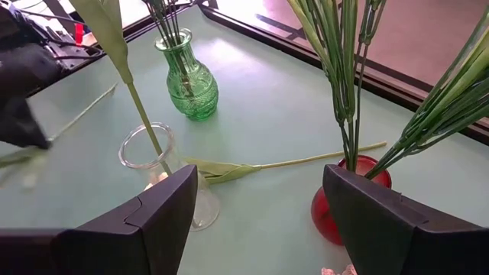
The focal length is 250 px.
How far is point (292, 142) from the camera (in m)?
0.346
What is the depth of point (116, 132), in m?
0.411
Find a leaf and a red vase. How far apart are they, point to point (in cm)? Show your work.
Leaf: pixel (219, 172), depth ≈ 31.8 cm
Red vase: pixel (323, 221), depth ≈ 24.9 cm
Difference in the image plane ≈ 11.8 cm
Depth difference = 31.8 - 24.9 = 6.9 cm
Straight-line distance = sqrt(difference in the image plane^2 + depth difference^2) = sqrt(11.8^2 + 6.9^2) = 13.7 cm
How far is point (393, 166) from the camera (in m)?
0.301
